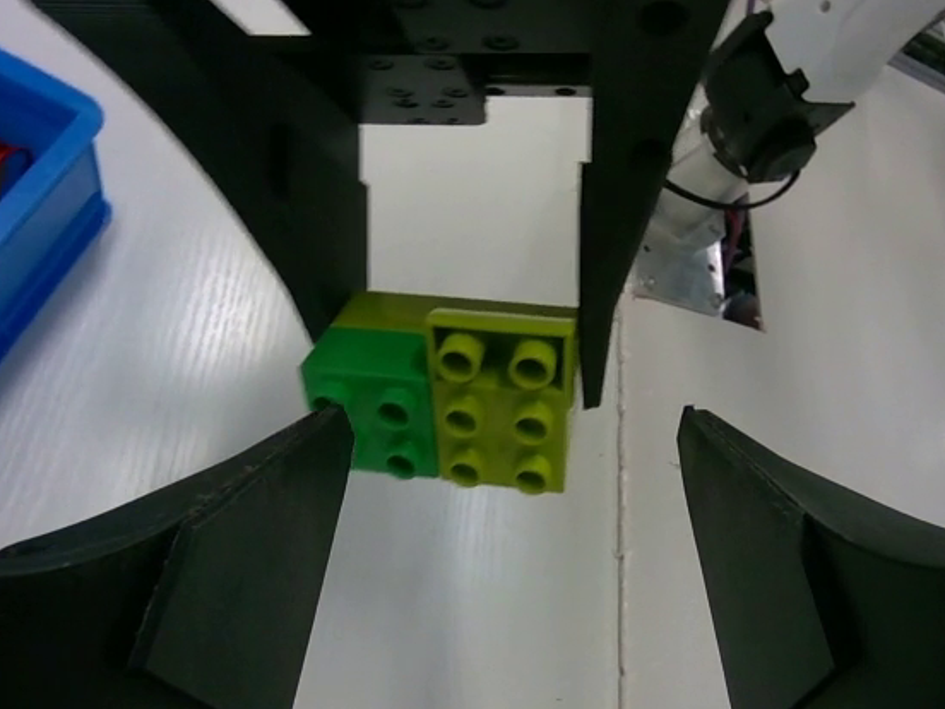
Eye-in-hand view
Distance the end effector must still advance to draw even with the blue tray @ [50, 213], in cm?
15.8cm
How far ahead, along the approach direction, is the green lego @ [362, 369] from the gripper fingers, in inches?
0.5in
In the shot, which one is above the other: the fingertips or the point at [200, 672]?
the fingertips
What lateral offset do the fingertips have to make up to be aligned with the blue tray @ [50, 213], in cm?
left 21.4cm
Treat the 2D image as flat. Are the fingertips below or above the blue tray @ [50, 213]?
below
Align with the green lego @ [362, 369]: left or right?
left
